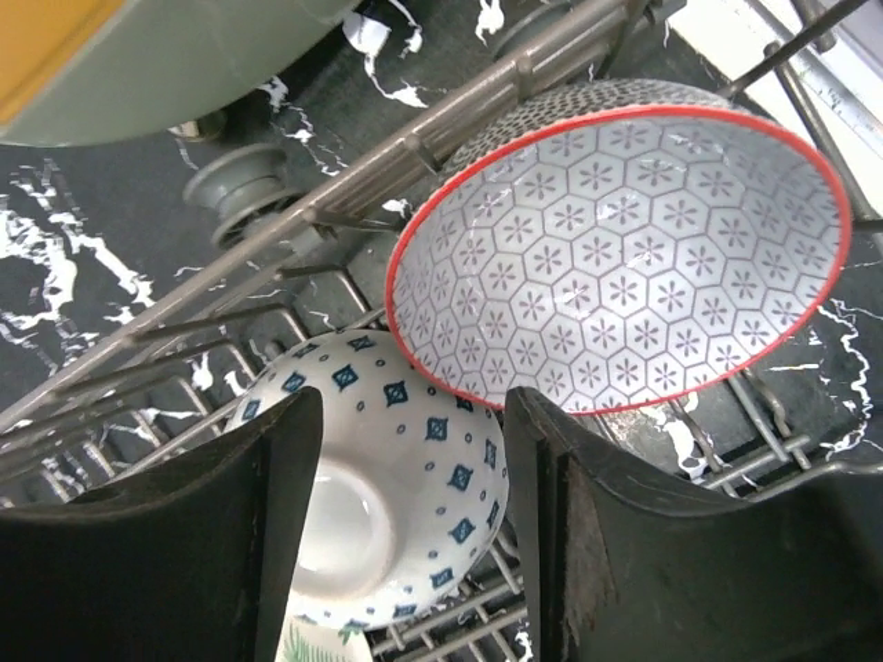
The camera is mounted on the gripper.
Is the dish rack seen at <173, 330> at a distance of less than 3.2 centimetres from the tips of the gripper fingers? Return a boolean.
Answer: False
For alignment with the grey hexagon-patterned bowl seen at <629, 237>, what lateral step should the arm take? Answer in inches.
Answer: right by 2.9
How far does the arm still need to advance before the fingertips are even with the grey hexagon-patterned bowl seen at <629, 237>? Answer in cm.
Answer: 6.0
